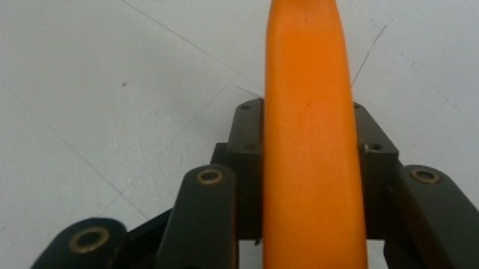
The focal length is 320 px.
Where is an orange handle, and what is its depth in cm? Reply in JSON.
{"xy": [314, 223], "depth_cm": 7.0}
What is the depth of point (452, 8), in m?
0.222
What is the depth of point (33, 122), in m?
0.181
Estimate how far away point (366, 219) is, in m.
0.080
